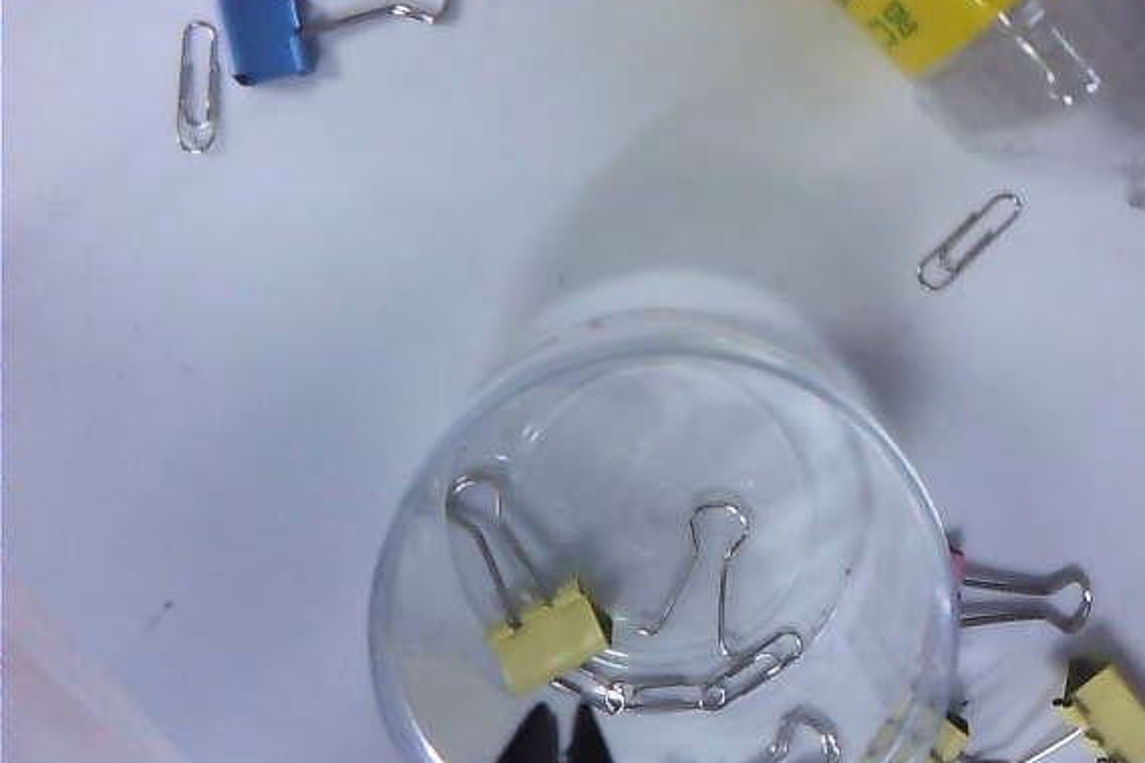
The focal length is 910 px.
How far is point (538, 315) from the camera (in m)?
0.209
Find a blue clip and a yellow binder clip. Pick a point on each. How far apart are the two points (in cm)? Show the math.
Blue clip: at (270, 39), depth ≈ 19.3 cm
Yellow binder clip: at (548, 635), depth ≈ 20.6 cm
Difference across the image ≈ 14.1 cm
Depth difference = 20.6 - 19.3 = 1.3 cm
Total distance = sqrt(difference across the image^2 + depth difference^2) = sqrt(14.1^2 + 1.3^2) = 14.2 cm
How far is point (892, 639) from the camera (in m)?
0.222
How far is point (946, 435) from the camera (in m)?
0.216
